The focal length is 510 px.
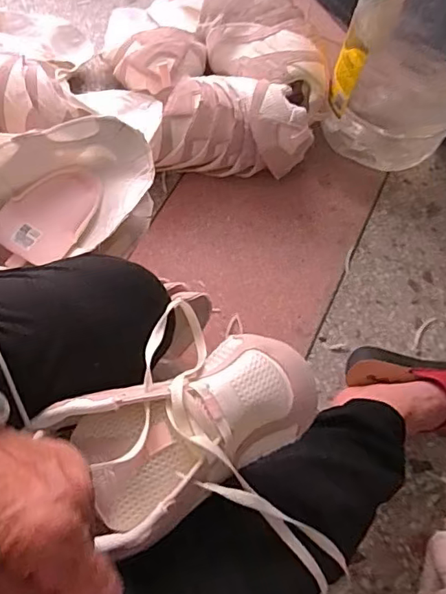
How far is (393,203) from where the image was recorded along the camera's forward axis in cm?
86.4

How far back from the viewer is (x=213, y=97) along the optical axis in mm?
759

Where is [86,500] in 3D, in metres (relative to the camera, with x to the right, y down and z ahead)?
(-0.059, 0.085, 0.223)

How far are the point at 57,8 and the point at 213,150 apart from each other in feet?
1.77

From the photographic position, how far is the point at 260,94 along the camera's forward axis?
0.76 metres

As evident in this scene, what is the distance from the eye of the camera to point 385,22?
809mm

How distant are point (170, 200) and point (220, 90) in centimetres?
19.1

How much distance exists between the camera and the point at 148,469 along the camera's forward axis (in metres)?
0.36

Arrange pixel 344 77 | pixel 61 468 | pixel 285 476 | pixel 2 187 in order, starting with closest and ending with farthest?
pixel 61 468, pixel 285 476, pixel 2 187, pixel 344 77

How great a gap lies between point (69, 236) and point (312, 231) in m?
0.44

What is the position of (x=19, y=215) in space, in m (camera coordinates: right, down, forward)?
(-0.217, -0.088, 0.515)

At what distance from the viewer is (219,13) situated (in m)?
0.83

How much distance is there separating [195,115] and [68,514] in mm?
648

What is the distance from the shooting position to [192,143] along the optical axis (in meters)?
0.76

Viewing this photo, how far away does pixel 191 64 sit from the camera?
845mm

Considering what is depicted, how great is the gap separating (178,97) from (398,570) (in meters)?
0.69

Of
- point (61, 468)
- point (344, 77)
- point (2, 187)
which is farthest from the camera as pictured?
point (344, 77)

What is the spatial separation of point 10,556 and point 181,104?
0.67m

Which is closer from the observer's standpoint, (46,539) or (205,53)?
(46,539)

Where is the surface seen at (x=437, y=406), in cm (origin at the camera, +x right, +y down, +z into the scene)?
(25.3, 12.5, 67.4)

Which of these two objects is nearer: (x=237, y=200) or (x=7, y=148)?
(x=7, y=148)

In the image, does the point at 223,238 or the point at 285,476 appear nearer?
the point at 285,476

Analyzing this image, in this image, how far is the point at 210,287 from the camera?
2.615ft
